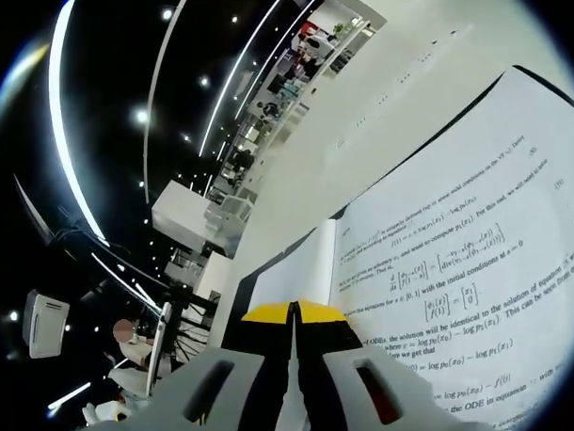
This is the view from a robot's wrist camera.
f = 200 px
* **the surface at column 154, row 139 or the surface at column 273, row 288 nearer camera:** surface at column 273, row 288
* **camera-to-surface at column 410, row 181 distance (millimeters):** 97
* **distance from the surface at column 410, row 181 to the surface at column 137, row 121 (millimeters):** 3536
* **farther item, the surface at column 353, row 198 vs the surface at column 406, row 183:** surface at column 353, row 198
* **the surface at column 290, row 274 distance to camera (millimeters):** 191
